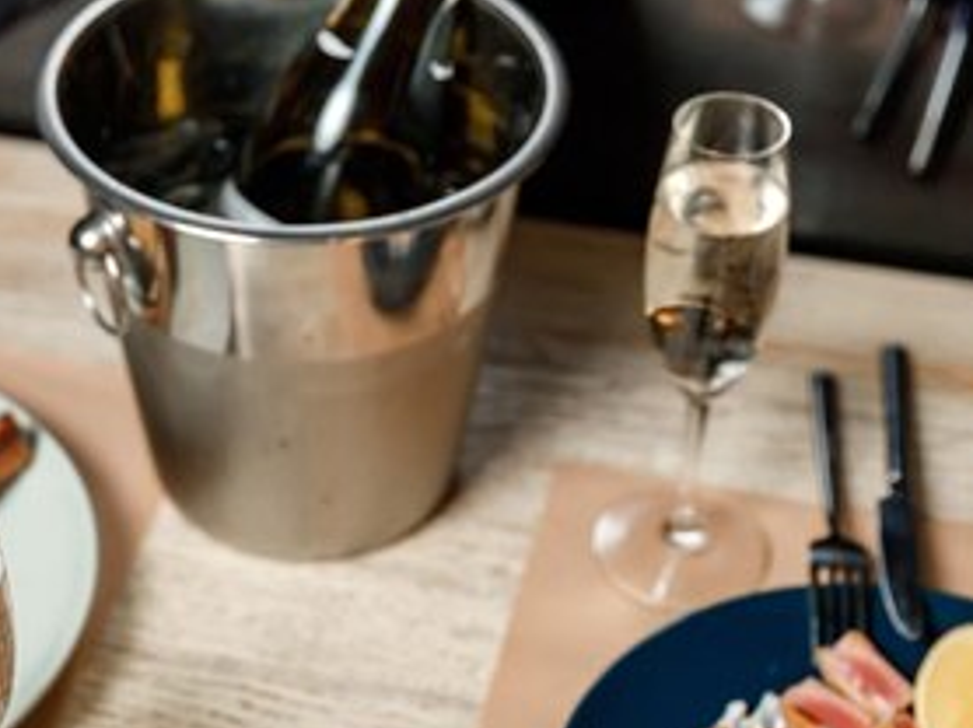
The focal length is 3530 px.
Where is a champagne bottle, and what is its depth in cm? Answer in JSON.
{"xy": [379, 57], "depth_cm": 142.3}
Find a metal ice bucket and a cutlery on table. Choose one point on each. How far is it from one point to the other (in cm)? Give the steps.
Metal ice bucket: pixel (278, 306), depth ≈ 134.5 cm
Cutlery on table: pixel (901, 502), depth ≈ 143.8 cm
Gap in the image plane ≈ 26.6 cm
Depth gap = 143.8 - 134.5 = 9.3 cm
Total distance = sqrt(gap in the image plane^2 + depth gap^2) = sqrt(26.6^2 + 9.3^2) = 28.2 cm
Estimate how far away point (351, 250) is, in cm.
132.5
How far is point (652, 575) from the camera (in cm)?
143.1
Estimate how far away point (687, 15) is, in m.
1.67
